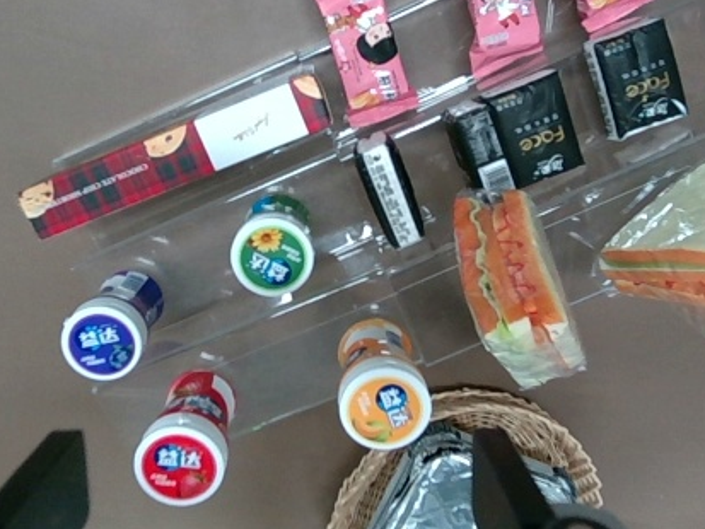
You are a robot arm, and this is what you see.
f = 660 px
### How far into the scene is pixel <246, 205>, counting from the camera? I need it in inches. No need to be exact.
22 inches

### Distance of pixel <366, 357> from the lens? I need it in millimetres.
412 millimetres

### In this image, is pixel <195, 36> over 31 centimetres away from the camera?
yes

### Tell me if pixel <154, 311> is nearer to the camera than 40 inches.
yes

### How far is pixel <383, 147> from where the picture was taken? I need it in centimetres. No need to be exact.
44 centimetres

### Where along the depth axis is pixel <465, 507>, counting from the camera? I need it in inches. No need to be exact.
24 inches

